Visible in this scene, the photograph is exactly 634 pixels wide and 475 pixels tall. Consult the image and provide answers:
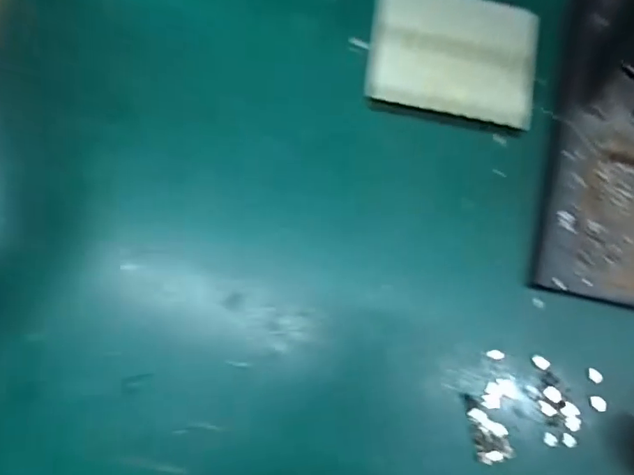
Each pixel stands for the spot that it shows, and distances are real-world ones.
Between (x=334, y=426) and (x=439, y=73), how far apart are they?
7.55 inches

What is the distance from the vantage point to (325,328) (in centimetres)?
28.4

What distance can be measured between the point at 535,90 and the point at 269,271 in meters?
0.173

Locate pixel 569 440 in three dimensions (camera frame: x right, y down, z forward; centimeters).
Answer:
(12.2, 9.8, 22.2)

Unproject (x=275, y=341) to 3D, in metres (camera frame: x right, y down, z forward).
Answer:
(-0.022, 0.058, 0.283)

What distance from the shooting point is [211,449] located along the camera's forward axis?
262 mm

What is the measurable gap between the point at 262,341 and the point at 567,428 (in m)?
0.166

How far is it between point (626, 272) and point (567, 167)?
0.061 meters

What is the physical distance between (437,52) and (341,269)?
0.402 feet

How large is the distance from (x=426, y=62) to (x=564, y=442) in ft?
0.660

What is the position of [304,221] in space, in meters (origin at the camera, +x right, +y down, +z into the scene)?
(-0.006, -0.007, 0.296)

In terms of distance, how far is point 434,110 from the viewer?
0.264 m

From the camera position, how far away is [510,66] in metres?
0.269

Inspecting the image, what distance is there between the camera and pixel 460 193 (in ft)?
0.881

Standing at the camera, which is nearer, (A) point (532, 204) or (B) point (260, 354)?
(A) point (532, 204)

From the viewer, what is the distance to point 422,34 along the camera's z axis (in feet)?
0.894

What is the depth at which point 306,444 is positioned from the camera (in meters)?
0.267

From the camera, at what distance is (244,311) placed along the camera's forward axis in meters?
0.286

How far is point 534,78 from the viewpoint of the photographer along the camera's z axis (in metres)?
0.270

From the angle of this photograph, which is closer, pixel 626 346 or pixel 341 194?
pixel 626 346

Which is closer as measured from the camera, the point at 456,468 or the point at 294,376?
the point at 456,468
